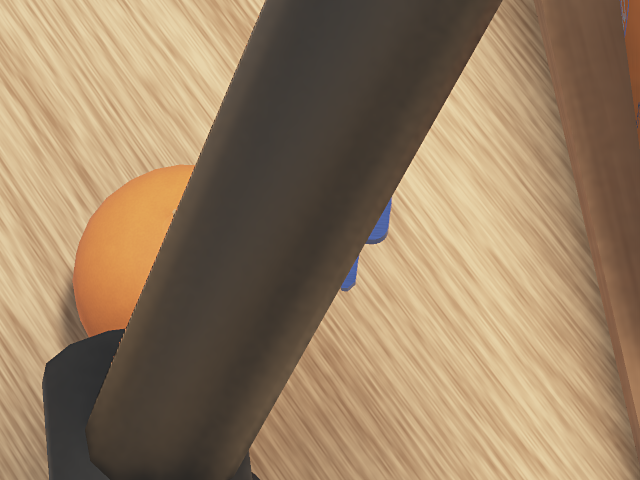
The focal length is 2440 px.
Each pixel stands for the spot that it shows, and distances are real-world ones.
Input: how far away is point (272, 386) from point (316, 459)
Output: 19.7 centimeters
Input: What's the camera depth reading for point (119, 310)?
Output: 77.9 centimeters
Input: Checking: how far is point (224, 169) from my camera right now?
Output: 54.8 centimeters
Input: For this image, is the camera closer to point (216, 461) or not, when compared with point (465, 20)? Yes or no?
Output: no
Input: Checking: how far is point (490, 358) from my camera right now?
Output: 83.0 centimeters
